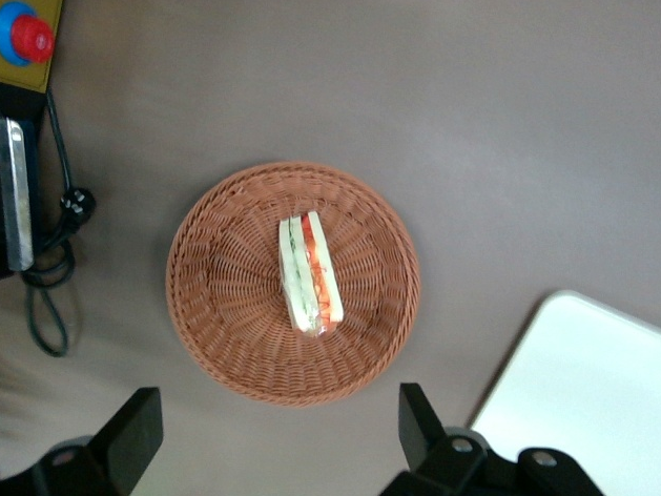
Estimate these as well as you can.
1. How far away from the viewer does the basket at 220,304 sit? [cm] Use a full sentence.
From the viewpoint of this photo, the basket at 220,304 is 51.6 centimeters away.
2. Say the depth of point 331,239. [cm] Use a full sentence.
Point 331,239 has a depth from the camera of 50.0 centimeters.
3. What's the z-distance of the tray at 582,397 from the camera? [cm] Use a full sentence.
Measured from the camera, the tray at 582,397 is 55.4 centimeters away.
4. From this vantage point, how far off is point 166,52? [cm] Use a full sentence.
Point 166,52 appears at a camera distance of 47.0 centimeters.
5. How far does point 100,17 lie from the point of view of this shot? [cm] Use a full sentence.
Judging by eye, point 100,17 is 46.2 centimeters from the camera.
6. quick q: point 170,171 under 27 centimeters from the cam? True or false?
false
